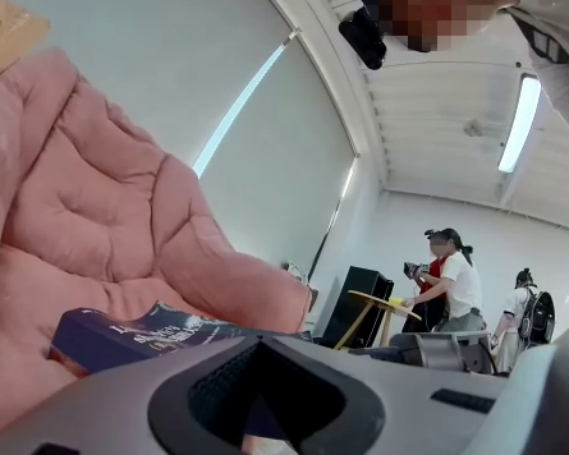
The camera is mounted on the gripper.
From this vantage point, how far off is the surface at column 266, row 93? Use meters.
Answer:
Its depth is about 1.186 m.
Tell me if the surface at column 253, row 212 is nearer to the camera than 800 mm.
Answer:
no
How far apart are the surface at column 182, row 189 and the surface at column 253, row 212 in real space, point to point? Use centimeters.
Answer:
Straight line: 72.6 cm.
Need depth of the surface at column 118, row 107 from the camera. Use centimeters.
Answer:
37.6 cm or so.
